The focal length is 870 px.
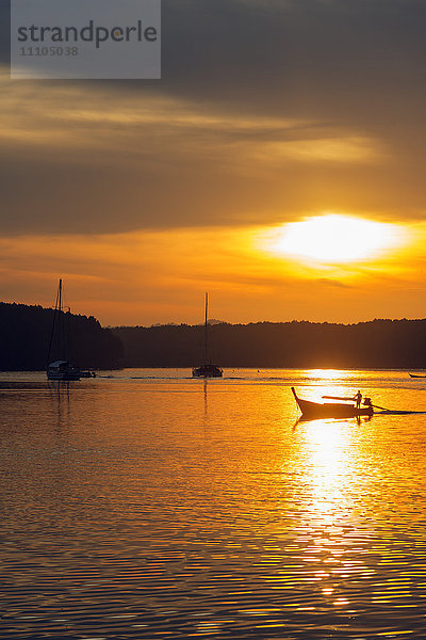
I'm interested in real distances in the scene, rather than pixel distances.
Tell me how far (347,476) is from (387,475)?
187cm

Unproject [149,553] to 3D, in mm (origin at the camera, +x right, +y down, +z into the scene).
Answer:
(-1601, 5881, 22078)

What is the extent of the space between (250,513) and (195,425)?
45874 mm

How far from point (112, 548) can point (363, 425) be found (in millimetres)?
57775

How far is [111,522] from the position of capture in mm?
26734

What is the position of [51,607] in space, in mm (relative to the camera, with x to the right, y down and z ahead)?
(-3125, 5560, 16922)

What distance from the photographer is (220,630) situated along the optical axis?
15602 mm

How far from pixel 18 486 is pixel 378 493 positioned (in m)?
14.1

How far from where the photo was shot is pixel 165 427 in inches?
2810

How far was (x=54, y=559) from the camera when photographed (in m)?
21.3

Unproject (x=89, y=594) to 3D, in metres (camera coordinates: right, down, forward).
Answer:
(-2.51, 5.61, 17.86)

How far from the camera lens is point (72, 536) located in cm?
2444

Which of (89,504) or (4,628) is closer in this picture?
(4,628)

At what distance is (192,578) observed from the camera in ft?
63.7

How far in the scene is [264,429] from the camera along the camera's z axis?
71.2m

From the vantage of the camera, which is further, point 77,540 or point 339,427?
point 339,427

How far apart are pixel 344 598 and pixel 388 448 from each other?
3663 cm

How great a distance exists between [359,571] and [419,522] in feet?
22.8

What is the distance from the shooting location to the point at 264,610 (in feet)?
55.6

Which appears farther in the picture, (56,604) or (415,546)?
(415,546)

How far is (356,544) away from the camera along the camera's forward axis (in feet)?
76.8

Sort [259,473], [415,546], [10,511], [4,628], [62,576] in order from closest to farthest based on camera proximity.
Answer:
[4,628], [62,576], [415,546], [10,511], [259,473]

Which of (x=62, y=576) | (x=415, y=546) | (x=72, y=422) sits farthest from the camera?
(x=72, y=422)
